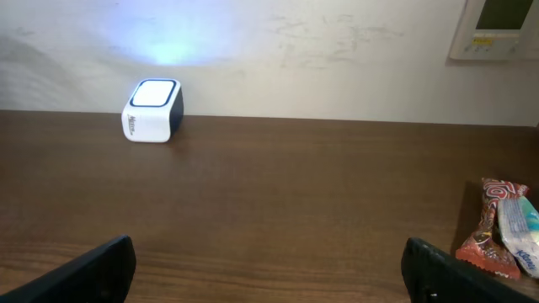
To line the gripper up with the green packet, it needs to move 259 millimeters right.
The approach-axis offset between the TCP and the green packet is 159 millimeters.
